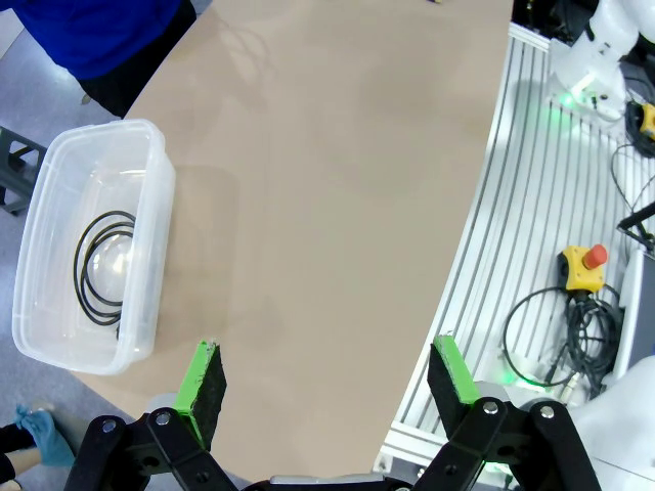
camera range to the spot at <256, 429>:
450 millimetres
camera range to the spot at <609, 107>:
663 millimetres
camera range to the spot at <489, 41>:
585 millimetres
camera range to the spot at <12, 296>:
1421 millimetres
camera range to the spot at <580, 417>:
307 millimetres
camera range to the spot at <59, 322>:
459 millimetres
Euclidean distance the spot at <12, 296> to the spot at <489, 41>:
2201 millimetres
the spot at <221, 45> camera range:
599 millimetres
